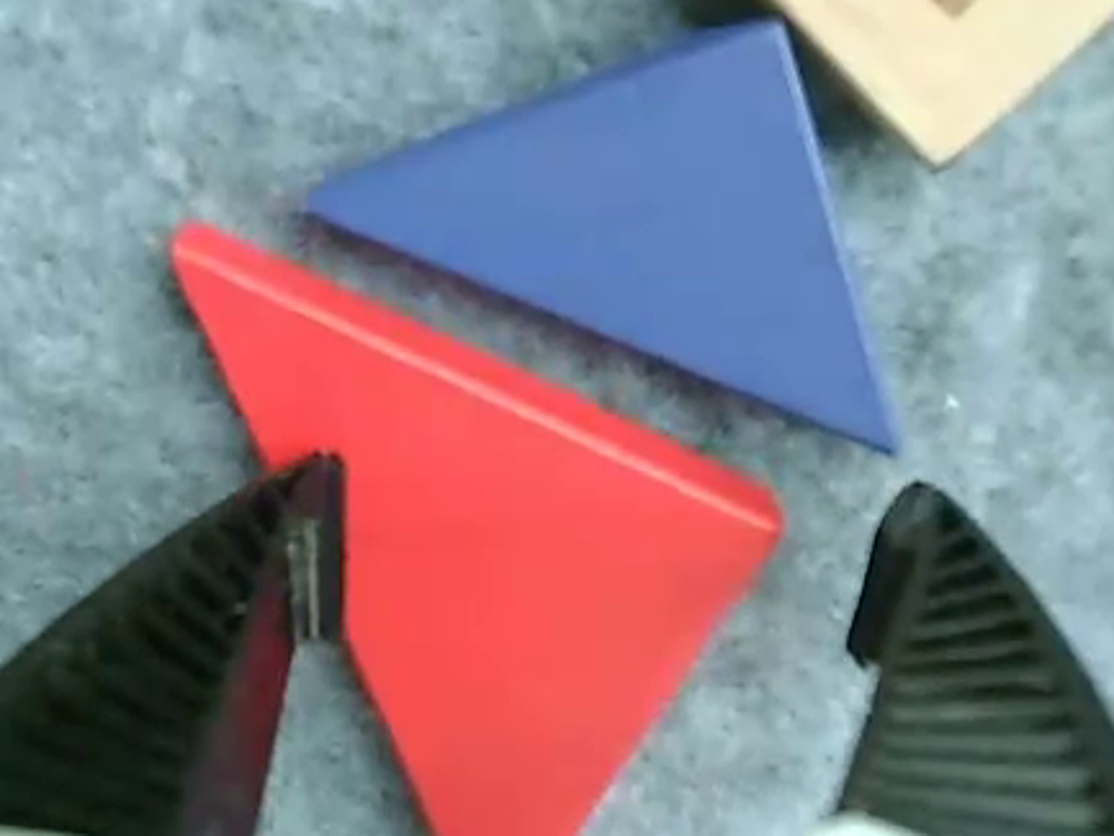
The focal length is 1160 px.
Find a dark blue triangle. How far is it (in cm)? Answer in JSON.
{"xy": [649, 222], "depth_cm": 10.9}
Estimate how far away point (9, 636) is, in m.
0.136
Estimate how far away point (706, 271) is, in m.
0.111
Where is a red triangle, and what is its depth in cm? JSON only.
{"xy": [495, 582], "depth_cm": 12.2}
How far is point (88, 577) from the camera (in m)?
0.134
